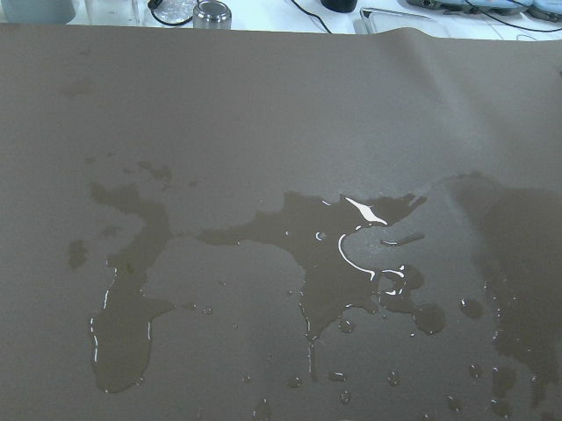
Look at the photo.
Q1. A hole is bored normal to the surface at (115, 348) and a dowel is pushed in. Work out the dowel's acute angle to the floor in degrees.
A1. 89 deg

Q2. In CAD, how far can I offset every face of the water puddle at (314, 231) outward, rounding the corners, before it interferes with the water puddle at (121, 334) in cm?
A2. 2 centimetres

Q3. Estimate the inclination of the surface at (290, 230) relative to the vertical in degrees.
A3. 90 deg

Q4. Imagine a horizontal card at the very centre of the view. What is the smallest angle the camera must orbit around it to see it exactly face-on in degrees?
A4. 39 deg

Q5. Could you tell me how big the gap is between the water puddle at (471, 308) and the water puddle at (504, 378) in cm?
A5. 4 centimetres

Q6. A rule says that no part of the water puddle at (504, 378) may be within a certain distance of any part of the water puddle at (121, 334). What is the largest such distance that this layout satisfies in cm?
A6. 21 centimetres

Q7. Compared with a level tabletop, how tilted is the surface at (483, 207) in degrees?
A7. 0 deg

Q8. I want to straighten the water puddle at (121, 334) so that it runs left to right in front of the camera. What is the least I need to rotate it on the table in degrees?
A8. 75 deg

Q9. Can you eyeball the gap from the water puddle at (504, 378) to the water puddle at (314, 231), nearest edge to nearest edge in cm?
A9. 4 centimetres

